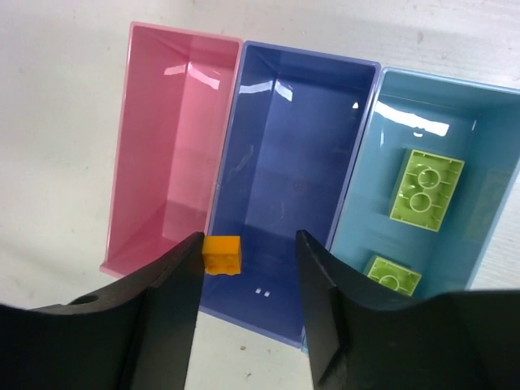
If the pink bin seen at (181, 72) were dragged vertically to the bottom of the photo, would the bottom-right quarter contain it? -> No
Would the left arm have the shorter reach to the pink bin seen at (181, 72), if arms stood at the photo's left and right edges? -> Yes
